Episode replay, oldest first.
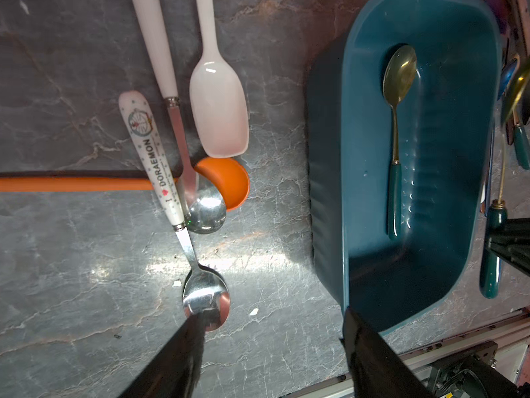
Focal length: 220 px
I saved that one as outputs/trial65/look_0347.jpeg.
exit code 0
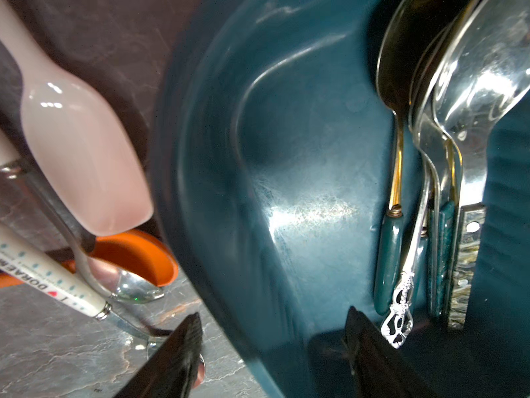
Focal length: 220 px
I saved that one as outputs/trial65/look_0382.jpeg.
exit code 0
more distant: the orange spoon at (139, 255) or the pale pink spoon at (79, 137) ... The orange spoon
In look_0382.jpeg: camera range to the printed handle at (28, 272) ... 10.4 centimetres
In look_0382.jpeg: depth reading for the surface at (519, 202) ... 12.2 centimetres
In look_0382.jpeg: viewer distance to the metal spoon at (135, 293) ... 12.9 centimetres
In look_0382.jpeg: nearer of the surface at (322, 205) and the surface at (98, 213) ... The surface at (98, 213)
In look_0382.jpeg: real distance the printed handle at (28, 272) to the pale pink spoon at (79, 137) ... 6.3 centimetres
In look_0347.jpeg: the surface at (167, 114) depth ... 15.7 centimetres
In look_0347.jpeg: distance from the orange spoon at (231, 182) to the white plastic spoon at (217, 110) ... 4.8 centimetres
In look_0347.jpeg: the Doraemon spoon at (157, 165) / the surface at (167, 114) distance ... 3.8 centimetres
